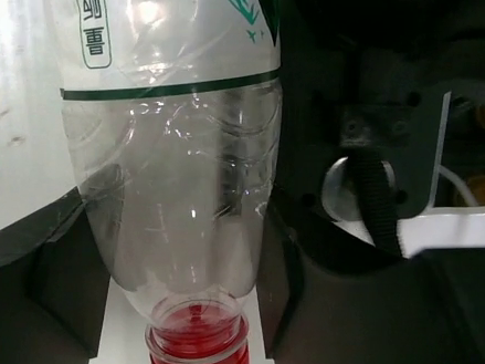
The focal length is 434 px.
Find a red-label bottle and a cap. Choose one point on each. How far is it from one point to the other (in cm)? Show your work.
Red-label bottle: at (172, 135), depth ≈ 9.6 cm
Cap: at (197, 363), depth ≈ 12.1 cm
Offset in the image plane ≈ 6.5 cm
Depth offset = 12.1 - 9.6 = 2.5 cm
Distance = sqrt(offset in the image plane^2 + depth offset^2) = sqrt(6.5^2 + 2.5^2) = 7.0 cm
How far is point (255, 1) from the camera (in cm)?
9.5
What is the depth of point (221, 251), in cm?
10.9
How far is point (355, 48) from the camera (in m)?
0.152
